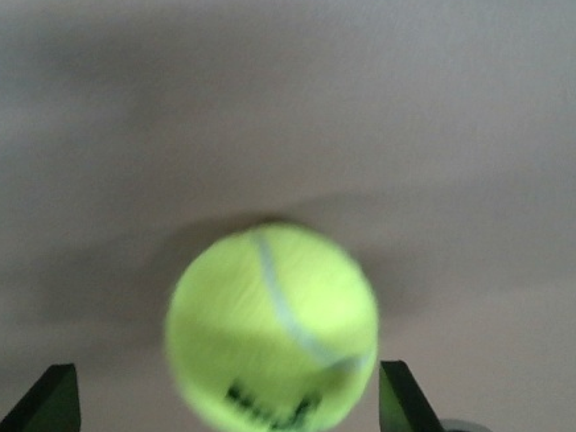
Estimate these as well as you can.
What depth does the camera see point (138, 110) at in cm? I'd estimate 16.3 centimeters.
Can you tell if point (317, 268) is more than 20 centimeters away from the camera? no
Work out how far point (323, 86) is from the camera's viewpoint. In cm, please. Its depth is about 16.5 centimeters.
If you measured straight from point (317, 268) to point (323, 86) with a ruler, what would you get in cm? My estimate is 6.0 centimeters.
distance camera point (542, 336)
In cm, please. Its depth is about 21.3 centimeters.
the camera and point (74, 46) less than 6 centimeters apart? no
I want to know how far point (338, 41) is from the camera. In cm, please. Approximately 15.9 centimeters.
